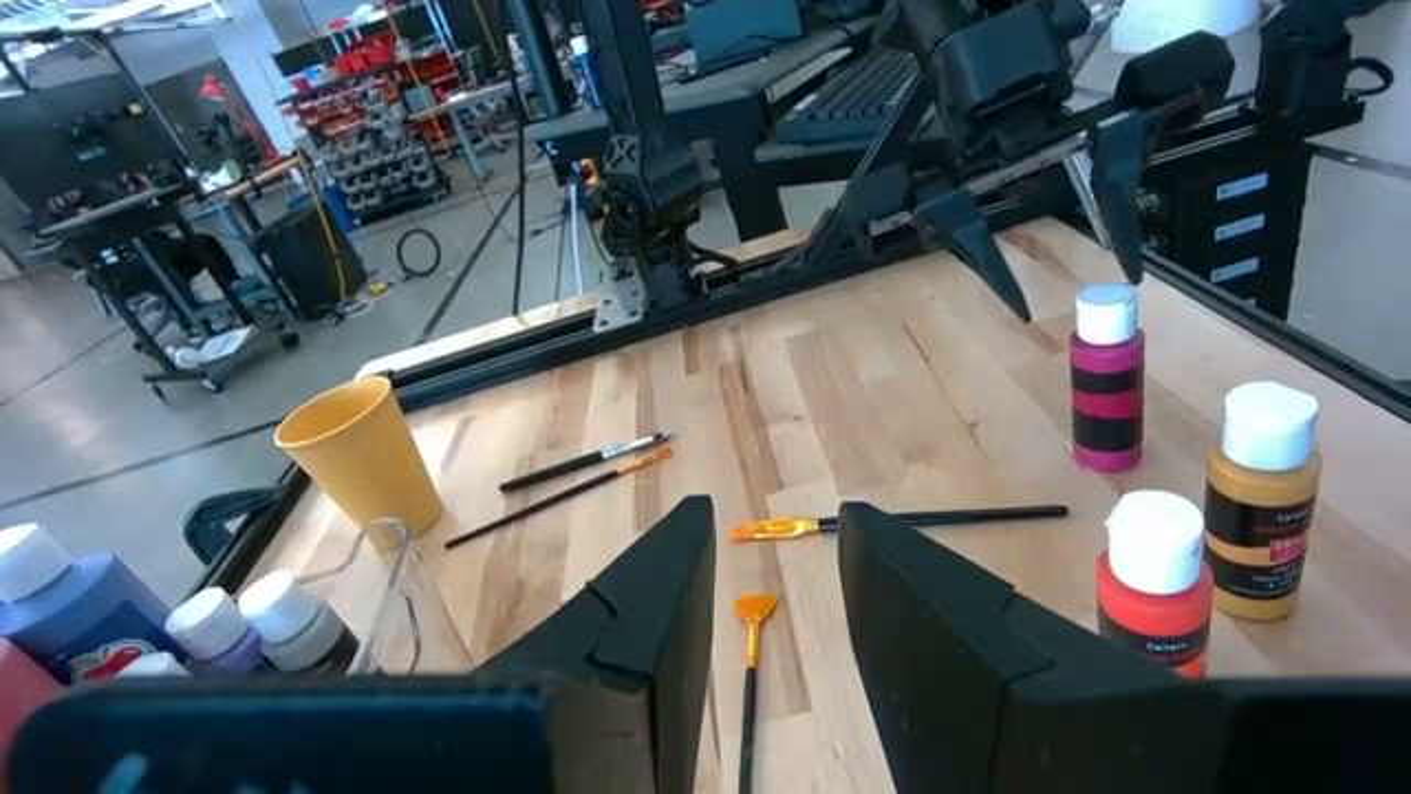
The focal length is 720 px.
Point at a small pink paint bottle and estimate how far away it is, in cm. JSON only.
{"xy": [1105, 345], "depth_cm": 37.9}
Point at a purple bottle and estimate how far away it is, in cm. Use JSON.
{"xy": [208, 627], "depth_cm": 33.3}
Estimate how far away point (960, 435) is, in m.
0.465
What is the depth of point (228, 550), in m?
0.552
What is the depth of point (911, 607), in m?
0.076
